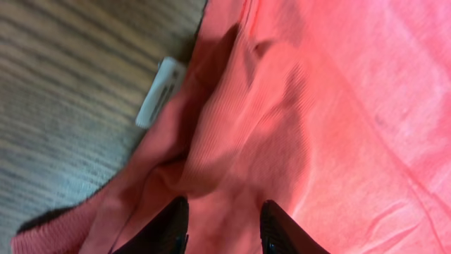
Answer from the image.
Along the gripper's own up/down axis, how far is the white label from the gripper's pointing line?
up: 0.048m
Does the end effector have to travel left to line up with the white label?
yes
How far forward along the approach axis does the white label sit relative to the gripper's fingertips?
0.028m
